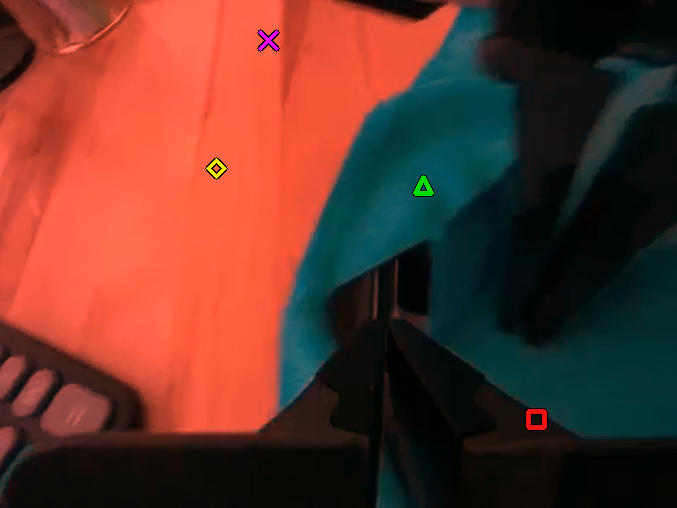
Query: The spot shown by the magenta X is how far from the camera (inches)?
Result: 11.0
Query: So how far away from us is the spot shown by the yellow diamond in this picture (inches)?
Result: 9.1
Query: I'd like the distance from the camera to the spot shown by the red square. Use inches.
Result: 2.4
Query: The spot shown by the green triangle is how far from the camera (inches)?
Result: 7.2
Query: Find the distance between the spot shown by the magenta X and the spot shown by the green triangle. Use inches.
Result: 6.3
